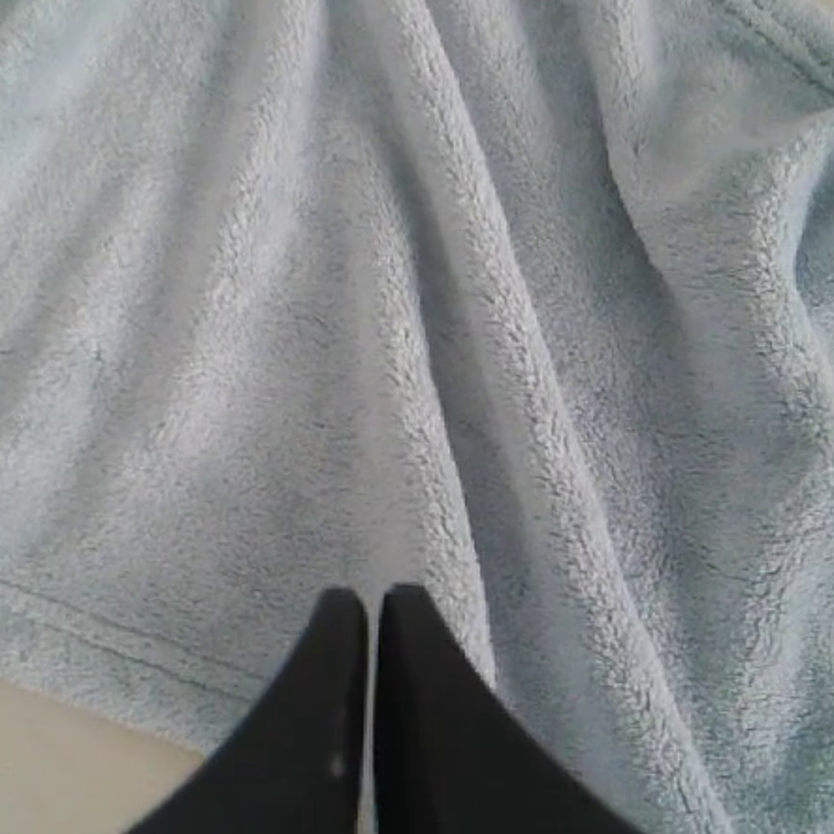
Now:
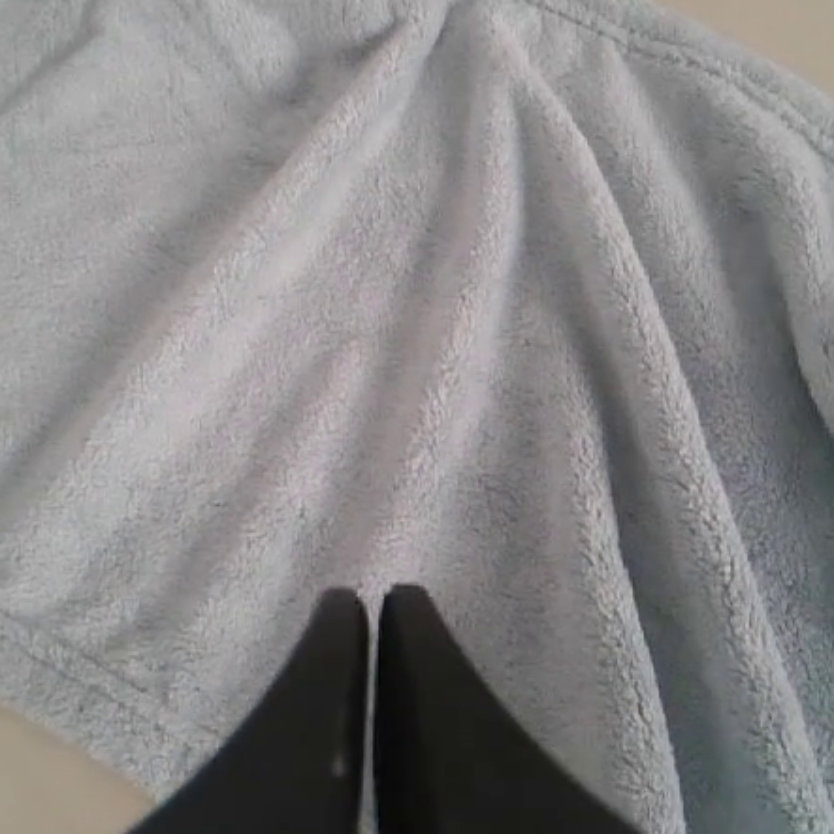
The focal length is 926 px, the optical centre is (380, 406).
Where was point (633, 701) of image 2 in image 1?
[436, 514]
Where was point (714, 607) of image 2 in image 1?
[518, 417]
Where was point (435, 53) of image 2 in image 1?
out of view
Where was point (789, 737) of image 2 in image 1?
[589, 535]
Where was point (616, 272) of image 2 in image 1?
[422, 73]
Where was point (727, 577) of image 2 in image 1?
[530, 386]
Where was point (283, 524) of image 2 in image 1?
[76, 367]
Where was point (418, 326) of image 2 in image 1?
[215, 144]
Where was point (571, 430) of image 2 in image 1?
[378, 249]
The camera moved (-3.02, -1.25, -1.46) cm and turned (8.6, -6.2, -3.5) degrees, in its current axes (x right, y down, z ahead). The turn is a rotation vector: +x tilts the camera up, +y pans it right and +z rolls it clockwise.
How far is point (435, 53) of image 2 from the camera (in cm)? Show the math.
Same point in image 1: out of view, so can't triangulate
Depth ≈ 39.5 cm
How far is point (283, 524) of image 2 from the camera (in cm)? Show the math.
Same point in image 1: (76, 367)
Lens distortion: small
Without the rotation = (76, 367) rotated by (-8.6, 6.2, 3.5) degrees = (181, 490)
Disparity in x = 181 - 283 = -102 px
Pixels from centre = 181 - 380 = -199 px
Depth = (focal length * move right - pixels from centre * move ahead) / disparity = (926 * (-3.02) - (-199) * (-1.46)) / (-102) = (-2796.52 - 290.54) / (-102) = -3087.06 / (-102) = 30.3 cm
